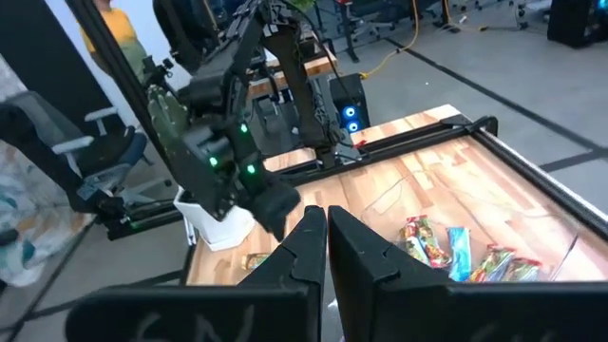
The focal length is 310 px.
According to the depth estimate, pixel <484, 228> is 0.6 m from the camera.
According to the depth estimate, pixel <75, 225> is 2.7 m from the camera.
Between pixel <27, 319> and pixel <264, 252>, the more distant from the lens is pixel <27, 319>.
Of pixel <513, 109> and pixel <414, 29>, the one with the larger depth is pixel <414, 29>.
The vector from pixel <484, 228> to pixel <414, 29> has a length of 5.1 m.
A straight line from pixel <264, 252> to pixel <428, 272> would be 0.6 m long.
